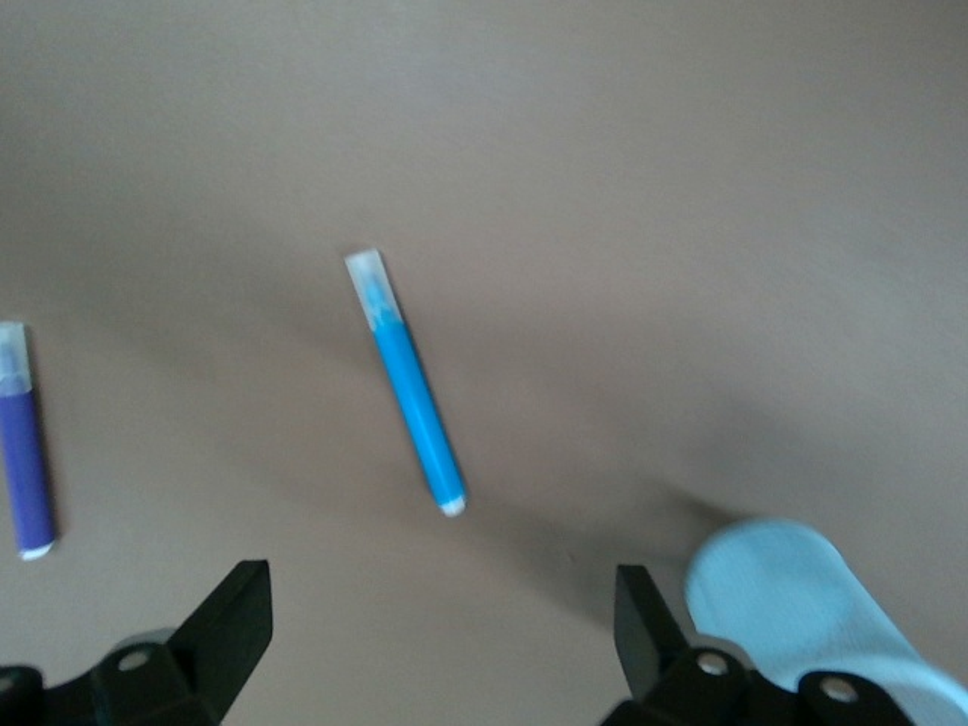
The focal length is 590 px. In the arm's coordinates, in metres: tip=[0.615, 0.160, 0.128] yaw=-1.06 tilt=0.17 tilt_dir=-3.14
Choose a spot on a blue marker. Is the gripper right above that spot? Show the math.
Blue marker: pixel (368, 271)
Spot straight below the gripper: (484, 417)
Offset right in the picture ≈ -0.052 m
Offset up in the picture ≈ 0.073 m
Picture right, in the arm's axes = (cos(yaw), sin(yaw)) = (cos(-1.06), sin(-1.06)) = (0.489, -0.872)
Picture up, in the arm's axes = (-sin(yaw), cos(yaw)) = (0.872, 0.489)
Move = offset right × picture right + offset up × picture up = -0.052 × (0.489, -0.872) + 0.073 × (0.872, 0.489) = (0.038, 0.081) m
Target = tip + move = (0.615, 0.160) + (0.038, 0.081) = (0.653, 0.241) m
Distance to move = √(0.038² + 0.081²) = 0.089 m
Lined up (within 0.02 m)? 0.089 ≥ 0.02, so no
